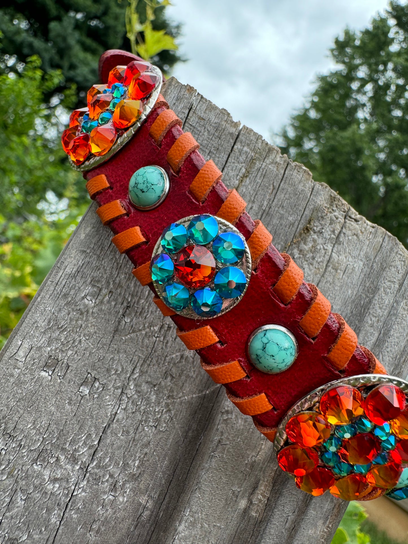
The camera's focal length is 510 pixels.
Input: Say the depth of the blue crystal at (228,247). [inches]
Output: around 3.8 in
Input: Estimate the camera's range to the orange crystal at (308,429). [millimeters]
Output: around 97 mm
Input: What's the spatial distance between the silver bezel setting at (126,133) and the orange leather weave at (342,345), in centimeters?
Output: around 6.0 cm
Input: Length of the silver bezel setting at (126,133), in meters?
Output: around 0.025 m
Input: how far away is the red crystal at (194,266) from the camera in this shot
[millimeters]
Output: around 96 mm
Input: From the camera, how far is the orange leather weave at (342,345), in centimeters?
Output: around 9.8 cm
